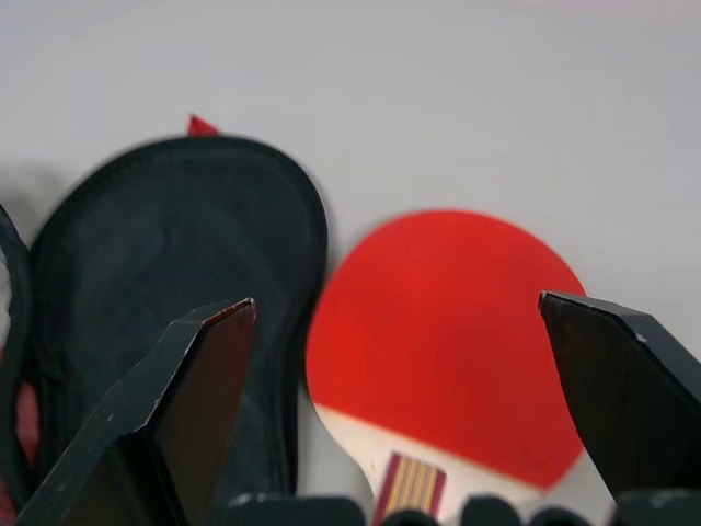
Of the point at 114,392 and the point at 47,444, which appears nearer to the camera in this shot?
the point at 114,392

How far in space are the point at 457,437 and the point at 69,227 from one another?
26.0 centimetres

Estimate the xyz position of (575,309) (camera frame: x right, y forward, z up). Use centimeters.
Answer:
(4.7, 8.8, -1.0)

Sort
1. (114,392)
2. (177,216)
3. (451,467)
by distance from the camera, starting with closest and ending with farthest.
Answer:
(114,392) < (451,467) < (177,216)

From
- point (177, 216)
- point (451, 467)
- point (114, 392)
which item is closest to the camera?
point (114, 392)

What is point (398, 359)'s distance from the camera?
0.226 m

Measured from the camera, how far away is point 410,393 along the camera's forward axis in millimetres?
217

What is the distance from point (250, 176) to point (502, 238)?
0.166 metres

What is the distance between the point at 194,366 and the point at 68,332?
218 millimetres

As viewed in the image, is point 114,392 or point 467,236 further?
point 467,236

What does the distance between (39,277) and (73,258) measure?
21 mm

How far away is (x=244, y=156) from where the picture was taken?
0.973ft

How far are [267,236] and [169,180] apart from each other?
0.272ft

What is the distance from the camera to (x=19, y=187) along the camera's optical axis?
11.40 inches

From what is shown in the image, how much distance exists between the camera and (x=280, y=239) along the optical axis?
265 millimetres

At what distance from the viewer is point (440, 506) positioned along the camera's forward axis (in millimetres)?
193

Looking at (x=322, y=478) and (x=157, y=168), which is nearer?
(x=322, y=478)

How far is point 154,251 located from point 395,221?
14.8cm

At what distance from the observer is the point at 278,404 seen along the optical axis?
0.215m

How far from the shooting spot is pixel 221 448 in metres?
0.079

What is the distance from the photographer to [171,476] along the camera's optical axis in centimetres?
6.0

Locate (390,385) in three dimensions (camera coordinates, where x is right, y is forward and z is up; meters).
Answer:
(0.023, 0.219, -0.062)

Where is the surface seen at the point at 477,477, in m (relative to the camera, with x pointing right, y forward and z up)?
(0.061, 0.199, -0.100)
